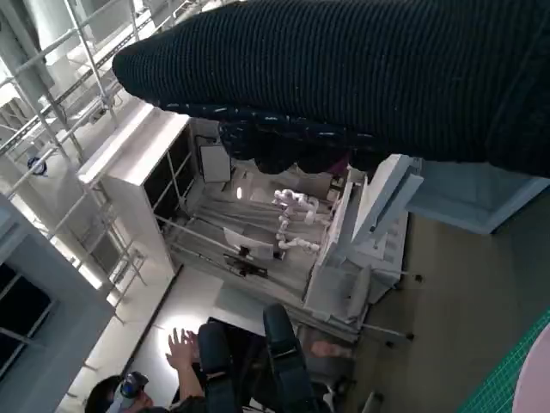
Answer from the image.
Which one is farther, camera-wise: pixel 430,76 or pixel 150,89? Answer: pixel 150,89
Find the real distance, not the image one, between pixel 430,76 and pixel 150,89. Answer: 64 mm
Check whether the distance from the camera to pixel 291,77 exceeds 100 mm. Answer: no
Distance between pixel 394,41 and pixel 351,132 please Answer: 18 mm
